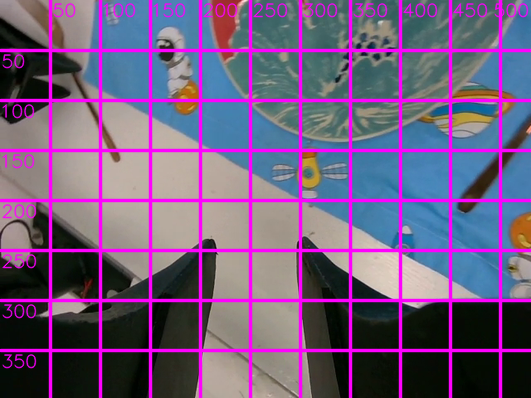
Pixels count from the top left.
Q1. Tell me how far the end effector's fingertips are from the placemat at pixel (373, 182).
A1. Roughly 0.153 metres

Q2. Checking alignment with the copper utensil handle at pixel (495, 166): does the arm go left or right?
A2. Right

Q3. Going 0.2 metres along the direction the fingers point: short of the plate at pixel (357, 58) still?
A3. No

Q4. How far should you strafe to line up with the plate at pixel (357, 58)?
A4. 0.073 metres to the right

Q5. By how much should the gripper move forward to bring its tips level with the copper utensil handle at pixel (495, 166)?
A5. Roughly 0.082 metres

